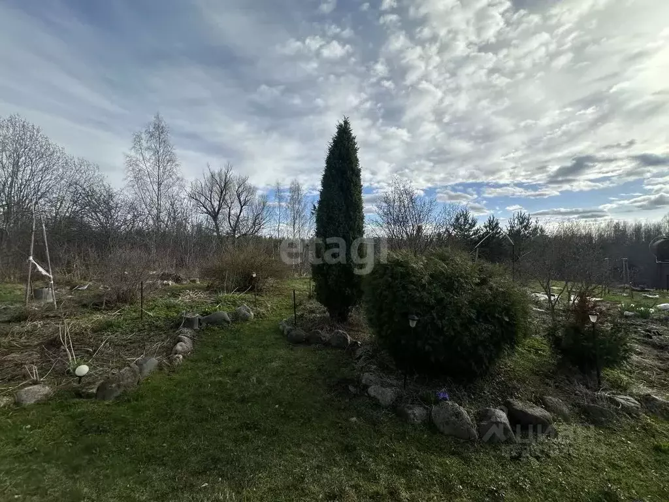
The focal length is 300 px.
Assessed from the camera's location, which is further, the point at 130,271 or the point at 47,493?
the point at 130,271

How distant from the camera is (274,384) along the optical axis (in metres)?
3.62

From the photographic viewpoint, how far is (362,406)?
317 cm

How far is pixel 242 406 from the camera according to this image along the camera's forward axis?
3.17 meters

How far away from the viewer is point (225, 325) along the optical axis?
18.5 ft

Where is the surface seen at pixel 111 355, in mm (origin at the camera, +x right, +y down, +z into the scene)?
(-3107, 1460, 4180)

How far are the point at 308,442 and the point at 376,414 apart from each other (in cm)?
78

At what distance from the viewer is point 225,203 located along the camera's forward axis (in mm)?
23031

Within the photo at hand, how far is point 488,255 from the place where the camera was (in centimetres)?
1416

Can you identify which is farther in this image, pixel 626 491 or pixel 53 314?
pixel 53 314

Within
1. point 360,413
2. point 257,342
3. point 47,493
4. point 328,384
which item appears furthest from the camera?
point 257,342

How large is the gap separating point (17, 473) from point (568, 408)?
4947mm

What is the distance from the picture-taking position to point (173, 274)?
33.4 ft

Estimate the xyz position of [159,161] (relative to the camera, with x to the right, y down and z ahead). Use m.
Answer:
(-9.20, -4.68, 15.74)

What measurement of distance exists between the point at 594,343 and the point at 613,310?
6.38 feet

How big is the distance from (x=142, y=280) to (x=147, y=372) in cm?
316

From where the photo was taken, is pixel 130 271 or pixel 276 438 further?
pixel 130 271

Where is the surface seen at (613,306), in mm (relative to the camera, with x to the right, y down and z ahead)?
(5167, 1024, 5566)

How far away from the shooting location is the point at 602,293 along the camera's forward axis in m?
8.09

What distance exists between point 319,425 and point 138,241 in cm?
1392

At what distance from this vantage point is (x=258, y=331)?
5520 millimetres

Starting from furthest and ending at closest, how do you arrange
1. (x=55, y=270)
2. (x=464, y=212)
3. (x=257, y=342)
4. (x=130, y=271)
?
(x=464, y=212), (x=55, y=270), (x=130, y=271), (x=257, y=342)

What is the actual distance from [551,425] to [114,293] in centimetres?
751
